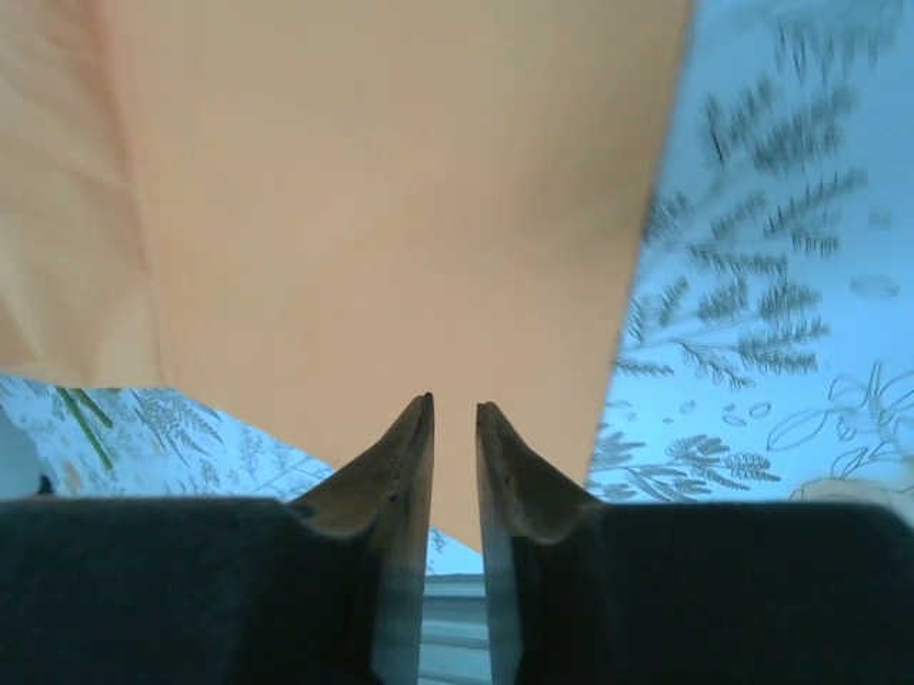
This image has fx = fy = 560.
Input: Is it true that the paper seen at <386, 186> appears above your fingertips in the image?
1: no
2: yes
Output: 2
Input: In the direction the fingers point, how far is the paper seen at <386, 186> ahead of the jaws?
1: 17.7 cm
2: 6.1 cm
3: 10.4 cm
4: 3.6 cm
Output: 3
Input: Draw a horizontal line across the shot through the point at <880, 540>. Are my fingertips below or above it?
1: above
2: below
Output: 1
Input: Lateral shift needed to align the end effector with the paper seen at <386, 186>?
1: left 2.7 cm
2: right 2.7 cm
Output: 1
